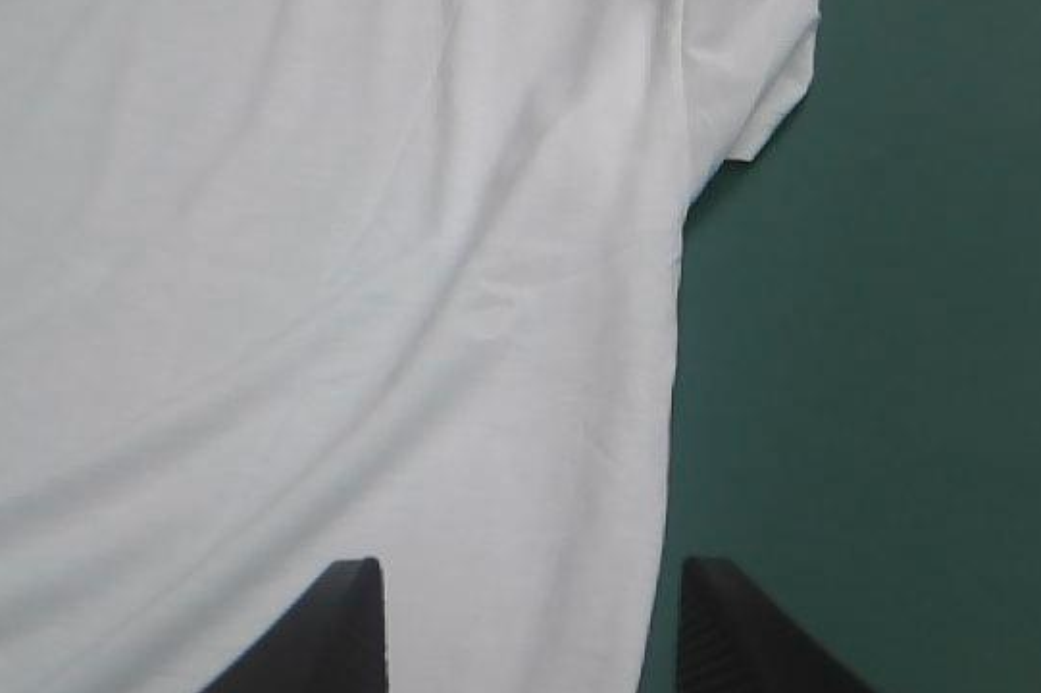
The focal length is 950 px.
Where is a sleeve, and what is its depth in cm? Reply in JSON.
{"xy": [749, 8], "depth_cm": 41.8}
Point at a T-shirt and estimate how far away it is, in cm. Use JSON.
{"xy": [291, 249], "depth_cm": 37.3}
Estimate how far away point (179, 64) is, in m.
0.428
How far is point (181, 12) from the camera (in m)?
0.446
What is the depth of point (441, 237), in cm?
36.8
